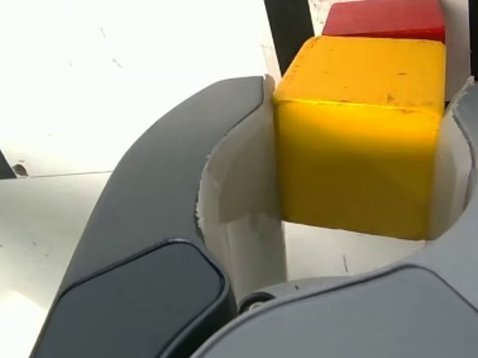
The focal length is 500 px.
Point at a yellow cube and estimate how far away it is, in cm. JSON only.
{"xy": [359, 134], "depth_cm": 11.1}
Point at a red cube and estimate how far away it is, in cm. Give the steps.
Location: (386, 18)
Endpoints: (329, 12), (445, 19)
Size in the image = √((445 − 329)² + (19 − 12)²) = 116 px
Physical size ≈ 4.3 cm
Distance = focal length × physical size / size in the image = 500 × 4.3 / 116 = 18.5 cm
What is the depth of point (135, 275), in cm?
7.1
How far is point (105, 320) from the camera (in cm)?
6.6
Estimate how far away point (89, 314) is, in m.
0.067
